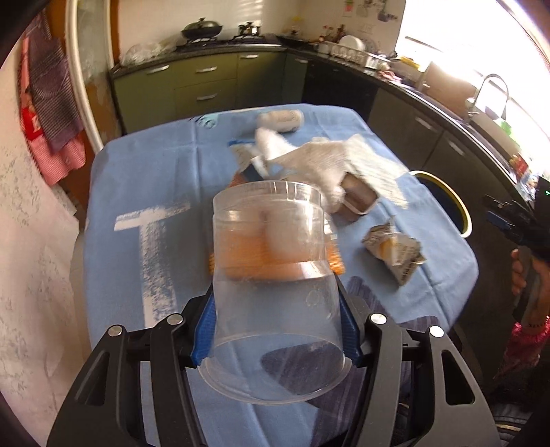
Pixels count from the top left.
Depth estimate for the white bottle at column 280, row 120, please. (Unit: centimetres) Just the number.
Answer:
37.3
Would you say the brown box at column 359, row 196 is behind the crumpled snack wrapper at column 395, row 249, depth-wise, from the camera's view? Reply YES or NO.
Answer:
YES
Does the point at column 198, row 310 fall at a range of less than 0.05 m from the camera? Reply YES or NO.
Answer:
NO
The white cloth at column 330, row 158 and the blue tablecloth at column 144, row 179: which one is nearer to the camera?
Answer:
white cloth
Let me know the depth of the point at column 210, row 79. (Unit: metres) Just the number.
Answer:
1.170
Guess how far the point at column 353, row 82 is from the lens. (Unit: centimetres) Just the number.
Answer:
90.4
